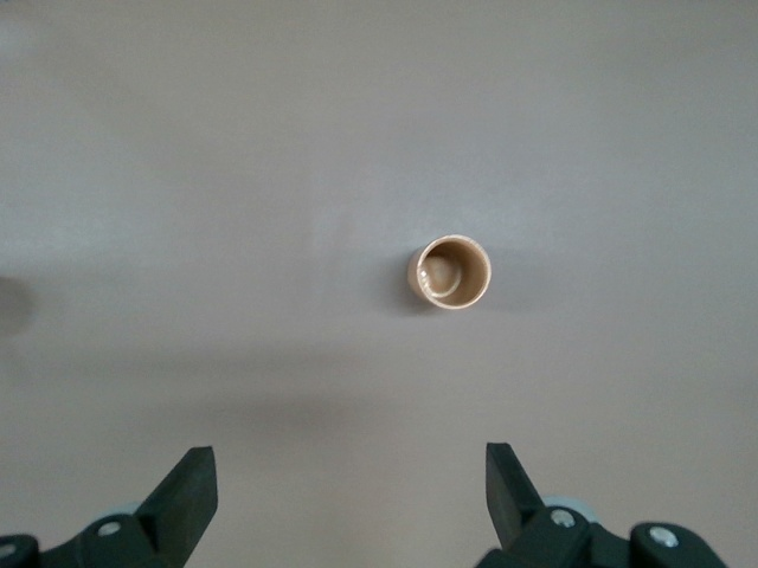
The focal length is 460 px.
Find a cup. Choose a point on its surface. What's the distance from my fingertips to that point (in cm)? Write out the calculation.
Where the fingertips would meet: at (351, 452), depth ≈ 16.4 cm
Cup: at (448, 271), depth ≈ 61.4 cm
Forward = object depth - fingertip depth = 61.4 - 16.4 = 45.0 cm
Right of the fingertips ≈ 10.0 cm
Down from the fingertips ≈ -7.9 cm
Total distance = √(forward² + right² + down²) = √(45.0² + 10.0² + (-7.9)²) = 46.8 cm
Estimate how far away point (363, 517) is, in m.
0.638
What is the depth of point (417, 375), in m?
0.630
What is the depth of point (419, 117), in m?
0.616
